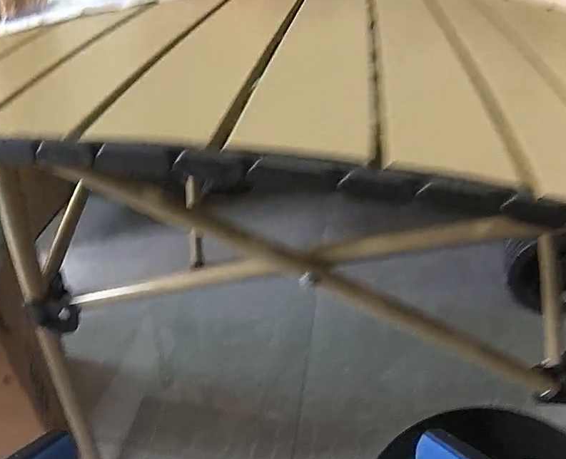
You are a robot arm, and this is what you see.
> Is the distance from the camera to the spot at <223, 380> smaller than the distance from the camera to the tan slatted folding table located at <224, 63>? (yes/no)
no
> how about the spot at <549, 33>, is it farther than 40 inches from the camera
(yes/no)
no
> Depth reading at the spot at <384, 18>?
The depth is 15.6 inches.
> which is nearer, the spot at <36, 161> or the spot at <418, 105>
The nearer one is the spot at <36, 161>.
